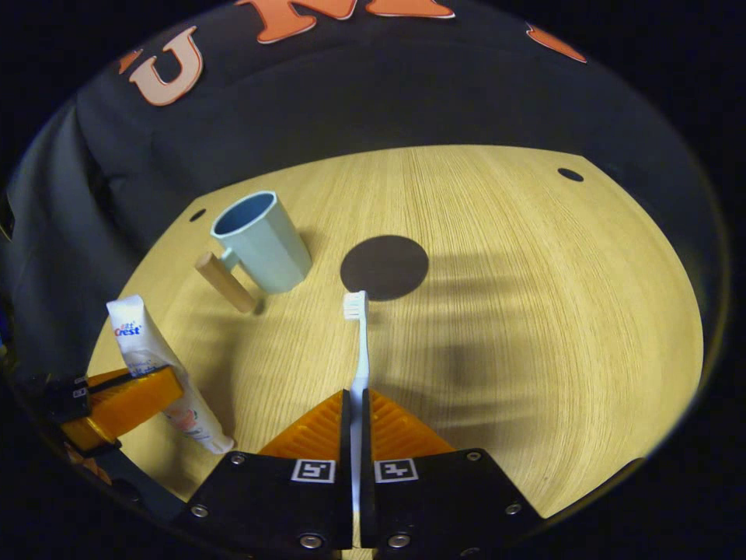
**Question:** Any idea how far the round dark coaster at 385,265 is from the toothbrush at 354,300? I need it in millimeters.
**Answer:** About 87 mm apart.

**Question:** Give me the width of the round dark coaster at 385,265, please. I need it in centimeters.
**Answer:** I'd put it at 9.2 cm.

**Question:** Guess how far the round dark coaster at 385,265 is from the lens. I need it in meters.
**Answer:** 0.259 m or so.

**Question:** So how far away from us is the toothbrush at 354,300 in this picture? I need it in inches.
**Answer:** Looks like 7.4 in.

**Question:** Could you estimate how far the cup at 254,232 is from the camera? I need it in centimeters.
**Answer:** 20.5 cm from the camera.

